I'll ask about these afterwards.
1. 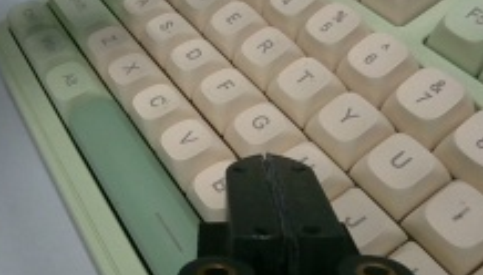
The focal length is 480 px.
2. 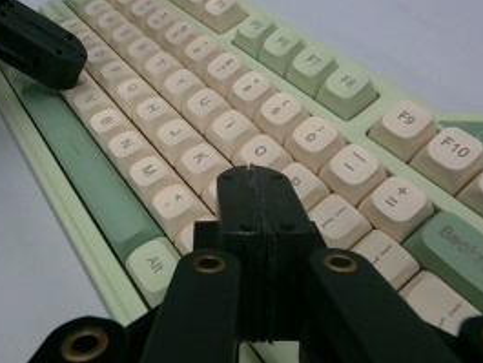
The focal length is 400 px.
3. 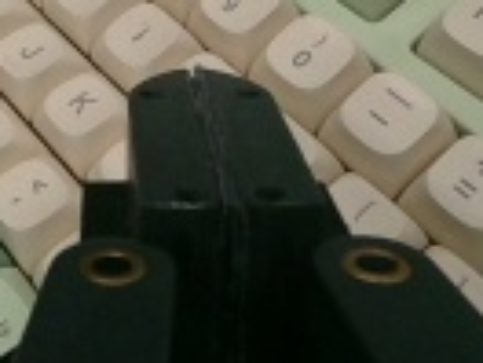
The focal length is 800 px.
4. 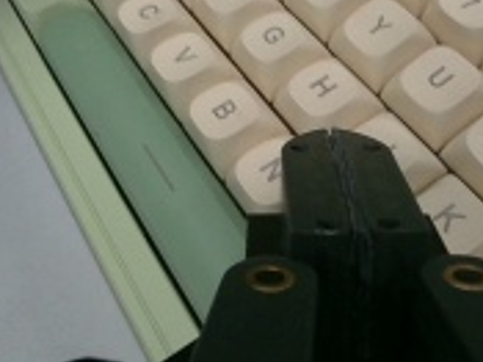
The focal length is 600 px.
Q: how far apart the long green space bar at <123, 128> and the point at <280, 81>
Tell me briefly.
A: Approximately 36 millimetres.
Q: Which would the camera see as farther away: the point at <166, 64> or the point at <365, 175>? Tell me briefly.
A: I think the point at <166, 64>.
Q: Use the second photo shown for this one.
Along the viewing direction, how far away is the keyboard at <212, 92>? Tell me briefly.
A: 174 millimetres or so.
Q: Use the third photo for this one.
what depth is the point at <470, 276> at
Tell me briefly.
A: That's 131 millimetres.
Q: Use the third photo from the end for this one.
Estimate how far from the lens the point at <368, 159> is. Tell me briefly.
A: Approximately 141 millimetres.
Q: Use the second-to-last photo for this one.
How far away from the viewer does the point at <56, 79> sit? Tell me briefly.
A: It's about 158 millimetres away.
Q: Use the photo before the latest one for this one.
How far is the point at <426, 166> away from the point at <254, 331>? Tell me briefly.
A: About 72 millimetres.
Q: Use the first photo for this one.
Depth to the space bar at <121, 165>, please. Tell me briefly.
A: Roughly 136 millimetres from the viewpoint.
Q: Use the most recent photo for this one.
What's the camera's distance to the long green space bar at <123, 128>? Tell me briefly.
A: 133 millimetres or so.
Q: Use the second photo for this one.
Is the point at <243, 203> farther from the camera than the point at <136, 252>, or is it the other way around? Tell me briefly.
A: My answer is the point at <136, 252>.
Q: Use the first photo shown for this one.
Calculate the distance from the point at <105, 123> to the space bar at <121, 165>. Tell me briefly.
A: Estimated: 18 millimetres.
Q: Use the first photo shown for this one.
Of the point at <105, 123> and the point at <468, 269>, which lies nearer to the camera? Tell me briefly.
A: It looks like the point at <468, 269> is nearer.
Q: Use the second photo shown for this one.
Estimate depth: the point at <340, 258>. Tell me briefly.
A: It's 72 millimetres away.
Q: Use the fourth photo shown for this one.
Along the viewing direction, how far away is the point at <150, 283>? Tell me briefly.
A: It's about 119 millimetres away.
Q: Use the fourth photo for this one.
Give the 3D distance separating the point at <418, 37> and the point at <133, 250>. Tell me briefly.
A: Estimated: 73 millimetres.
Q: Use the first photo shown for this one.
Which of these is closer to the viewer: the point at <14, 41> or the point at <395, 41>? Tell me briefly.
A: The closer one is the point at <395, 41>.
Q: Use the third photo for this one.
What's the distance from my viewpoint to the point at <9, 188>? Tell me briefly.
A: Its depth is about 144 millimetres.
